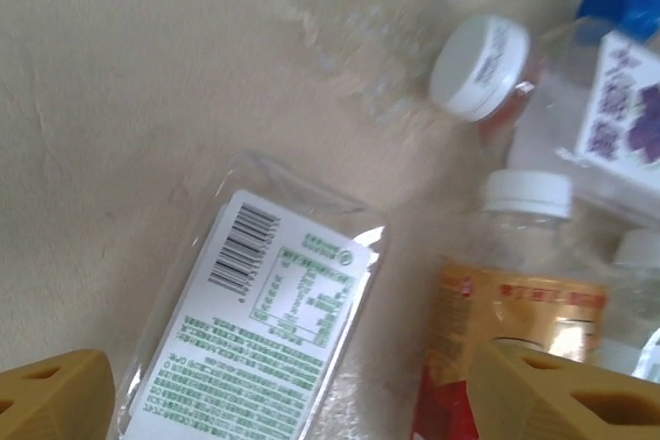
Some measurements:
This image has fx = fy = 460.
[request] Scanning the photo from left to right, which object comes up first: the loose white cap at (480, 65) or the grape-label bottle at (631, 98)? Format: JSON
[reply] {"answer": "the loose white cap"}
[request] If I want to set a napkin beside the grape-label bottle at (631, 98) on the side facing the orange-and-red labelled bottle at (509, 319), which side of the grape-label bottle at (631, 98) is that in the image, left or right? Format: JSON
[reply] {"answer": "left"}
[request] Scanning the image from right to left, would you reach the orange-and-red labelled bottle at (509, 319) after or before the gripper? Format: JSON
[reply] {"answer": "before"}
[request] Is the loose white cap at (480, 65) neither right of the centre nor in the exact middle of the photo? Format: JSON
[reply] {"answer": "no"}
